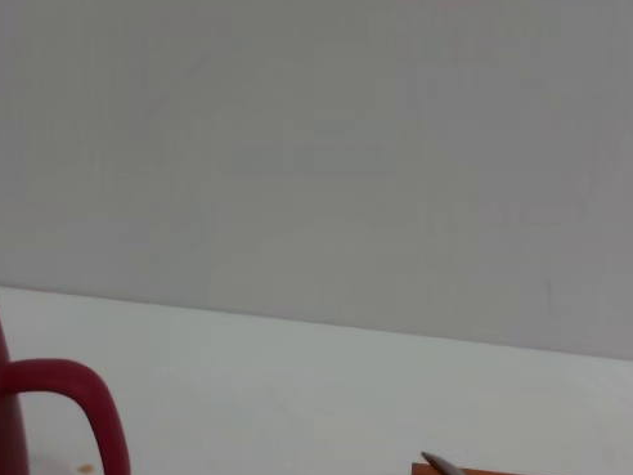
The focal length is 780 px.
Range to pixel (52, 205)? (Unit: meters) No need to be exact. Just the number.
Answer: 0.48
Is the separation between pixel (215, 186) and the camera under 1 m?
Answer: yes
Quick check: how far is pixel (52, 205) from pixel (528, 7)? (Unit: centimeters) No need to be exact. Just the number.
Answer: 30
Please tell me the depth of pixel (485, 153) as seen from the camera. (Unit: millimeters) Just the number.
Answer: 424
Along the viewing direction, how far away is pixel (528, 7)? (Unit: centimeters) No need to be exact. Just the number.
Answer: 40
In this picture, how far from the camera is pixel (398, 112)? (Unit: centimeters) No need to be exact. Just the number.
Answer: 43
